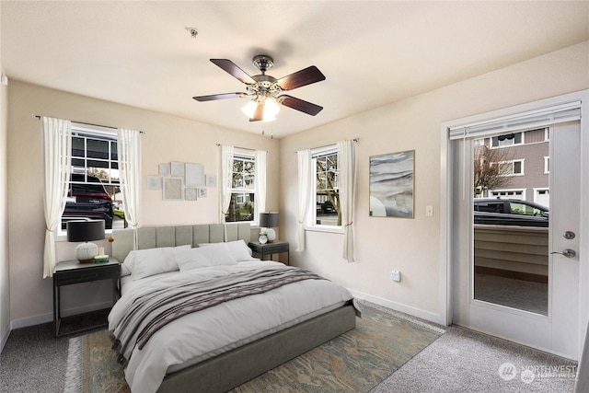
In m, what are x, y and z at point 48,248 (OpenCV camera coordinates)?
(-2.80, 0.59, 3.15)

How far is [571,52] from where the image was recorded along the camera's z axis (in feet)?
7.93

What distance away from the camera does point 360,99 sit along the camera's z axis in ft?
11.8

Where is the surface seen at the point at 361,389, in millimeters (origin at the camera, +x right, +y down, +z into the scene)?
(514, 1489, 2135)

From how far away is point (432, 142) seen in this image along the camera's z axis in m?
3.35

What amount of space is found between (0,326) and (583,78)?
18.7 ft

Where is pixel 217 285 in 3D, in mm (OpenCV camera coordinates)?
(-754, 876, 2721)

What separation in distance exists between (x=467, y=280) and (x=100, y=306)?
450 centimetres

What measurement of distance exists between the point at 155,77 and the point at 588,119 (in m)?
4.05

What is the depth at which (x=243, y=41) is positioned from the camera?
230cm

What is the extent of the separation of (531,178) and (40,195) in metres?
5.33

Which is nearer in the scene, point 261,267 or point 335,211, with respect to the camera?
point 261,267

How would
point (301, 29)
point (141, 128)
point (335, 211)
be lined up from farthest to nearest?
point (335, 211) > point (141, 128) > point (301, 29)

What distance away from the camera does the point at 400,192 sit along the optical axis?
3.67 meters

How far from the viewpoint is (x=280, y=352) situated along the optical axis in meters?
2.41

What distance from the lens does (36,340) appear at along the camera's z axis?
111 inches

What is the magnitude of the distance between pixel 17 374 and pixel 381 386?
297 centimetres

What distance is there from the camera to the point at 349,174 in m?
4.19

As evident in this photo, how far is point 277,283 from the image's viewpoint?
2805 mm

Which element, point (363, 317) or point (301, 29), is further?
point (363, 317)

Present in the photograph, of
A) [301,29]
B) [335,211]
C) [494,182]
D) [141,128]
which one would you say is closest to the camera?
[301,29]

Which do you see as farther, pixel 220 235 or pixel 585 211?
pixel 220 235

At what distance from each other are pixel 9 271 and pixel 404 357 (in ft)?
13.9
